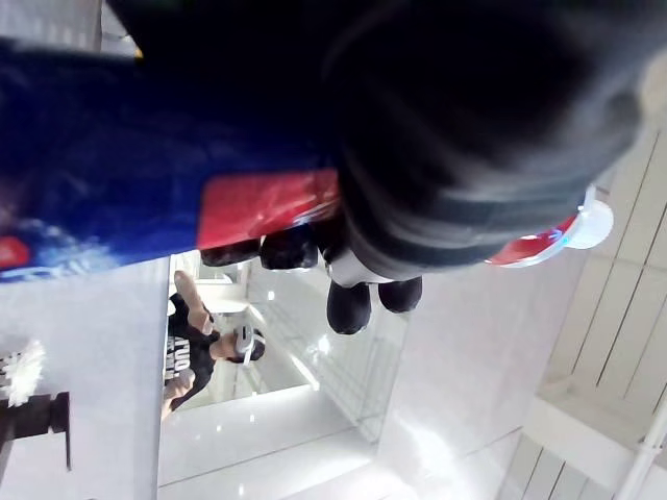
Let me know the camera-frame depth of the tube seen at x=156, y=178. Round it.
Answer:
I'd say 6 centimeters.
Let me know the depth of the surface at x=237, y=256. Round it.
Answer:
I'd say 13 centimeters.
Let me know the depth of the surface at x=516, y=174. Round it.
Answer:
I'd say 6 centimeters.
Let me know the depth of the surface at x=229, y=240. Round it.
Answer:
I'd say 9 centimeters.
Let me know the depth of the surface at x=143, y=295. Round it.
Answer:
I'd say 48 centimeters.
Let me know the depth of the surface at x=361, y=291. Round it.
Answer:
I'd say 14 centimeters.
